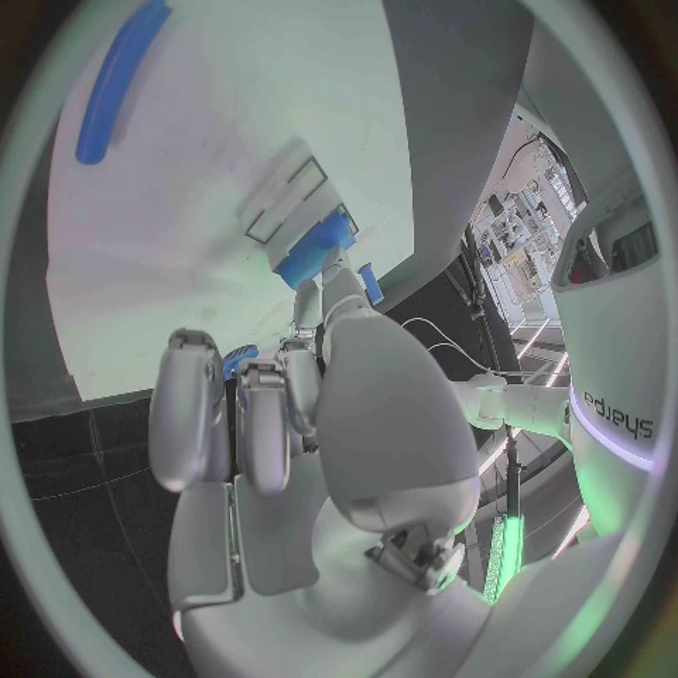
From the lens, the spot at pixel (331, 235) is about 122 mm away.
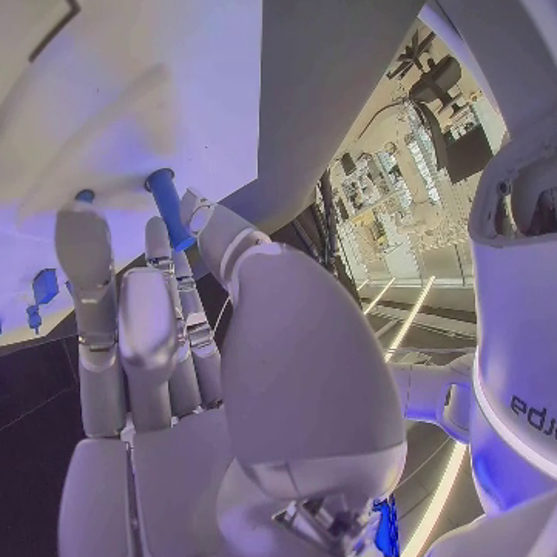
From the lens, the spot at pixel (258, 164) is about 204 mm away.
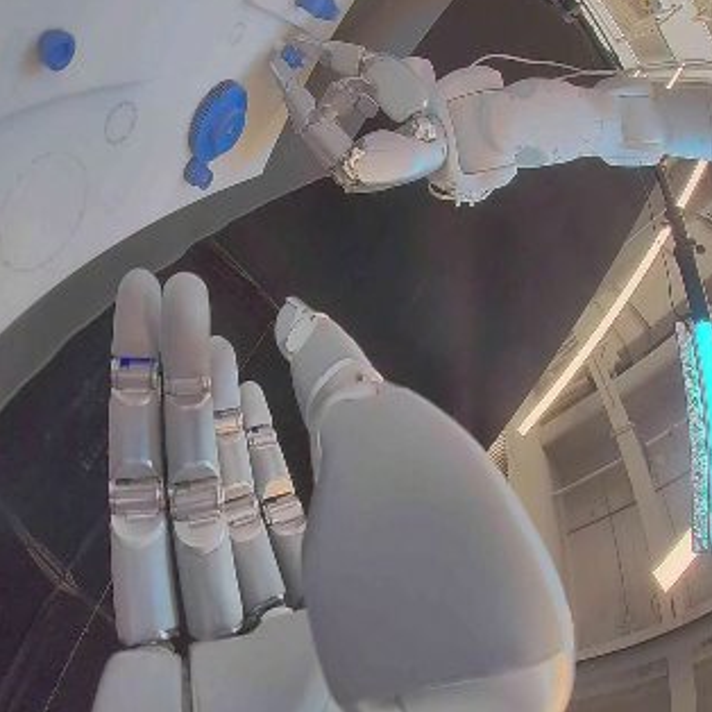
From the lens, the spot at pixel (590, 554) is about 1927 mm away.
